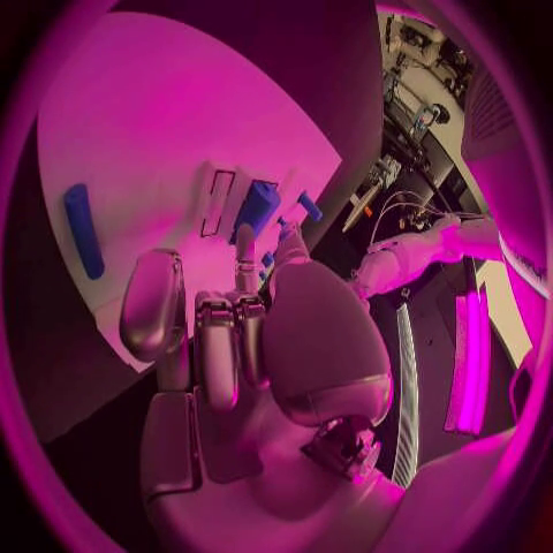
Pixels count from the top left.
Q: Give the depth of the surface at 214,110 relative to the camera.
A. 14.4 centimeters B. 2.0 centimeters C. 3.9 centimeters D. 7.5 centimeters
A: D
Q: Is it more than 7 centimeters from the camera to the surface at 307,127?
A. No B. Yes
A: B
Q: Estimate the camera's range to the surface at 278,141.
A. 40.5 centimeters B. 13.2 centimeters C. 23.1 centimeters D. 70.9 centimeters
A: B
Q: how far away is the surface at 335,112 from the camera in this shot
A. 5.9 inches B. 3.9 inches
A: A
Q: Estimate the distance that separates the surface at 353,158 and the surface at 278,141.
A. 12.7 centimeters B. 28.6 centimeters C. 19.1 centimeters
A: B
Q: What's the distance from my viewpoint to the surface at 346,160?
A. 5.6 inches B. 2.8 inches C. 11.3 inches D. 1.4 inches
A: C
